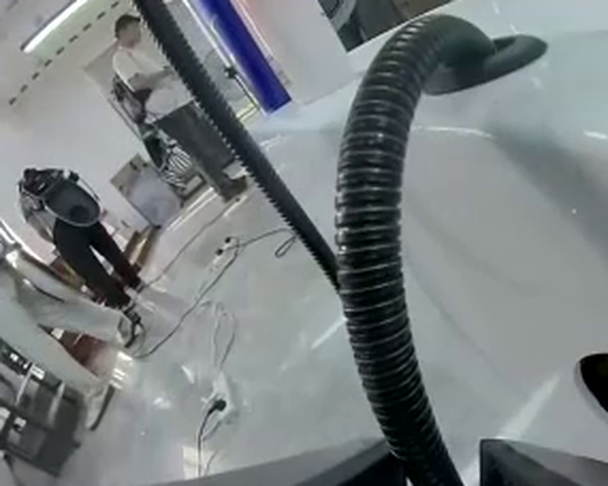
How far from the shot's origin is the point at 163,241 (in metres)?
3.947

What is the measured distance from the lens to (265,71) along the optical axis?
1.138 feet

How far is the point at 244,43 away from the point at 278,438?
0.862 meters

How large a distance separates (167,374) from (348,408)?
1.071 metres

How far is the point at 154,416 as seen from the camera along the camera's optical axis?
132.4 centimetres

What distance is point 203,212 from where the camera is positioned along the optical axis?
3.584 metres

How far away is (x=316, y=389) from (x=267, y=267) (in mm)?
802

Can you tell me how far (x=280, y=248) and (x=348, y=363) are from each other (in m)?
0.884

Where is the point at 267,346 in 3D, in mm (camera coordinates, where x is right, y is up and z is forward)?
(-136, -350, 1139)

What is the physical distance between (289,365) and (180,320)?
1025 mm

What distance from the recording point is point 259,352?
3.763 feet

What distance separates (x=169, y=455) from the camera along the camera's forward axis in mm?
1082

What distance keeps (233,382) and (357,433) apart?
0.567 meters

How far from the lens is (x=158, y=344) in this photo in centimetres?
181.1

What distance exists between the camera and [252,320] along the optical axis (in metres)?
1.325

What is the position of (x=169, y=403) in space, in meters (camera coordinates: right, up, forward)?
(-0.588, -0.627, 1.311)

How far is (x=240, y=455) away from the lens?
861 mm

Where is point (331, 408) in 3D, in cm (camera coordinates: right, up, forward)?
(4.8, -41.5, 77.8)
